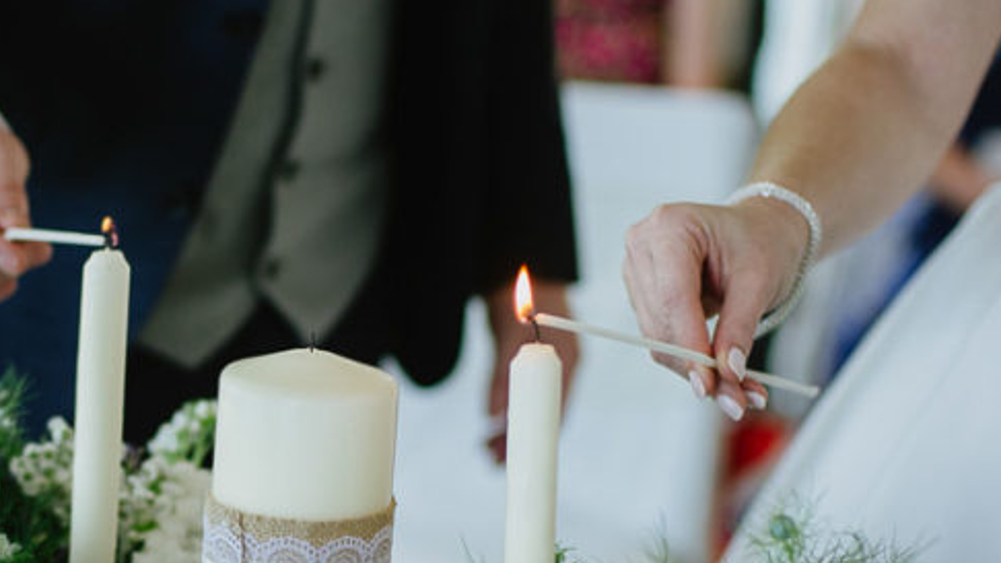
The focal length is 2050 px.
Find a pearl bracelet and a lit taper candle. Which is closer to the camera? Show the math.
Pearl bracelet: pixel (808, 240), depth ≈ 94.4 cm
Lit taper candle: pixel (528, 520), depth ≈ 70.2 cm
Depths: 70.2 < 94.4
Answer: lit taper candle
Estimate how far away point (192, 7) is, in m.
1.35
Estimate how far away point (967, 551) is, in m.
1.06
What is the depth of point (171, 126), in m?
1.36
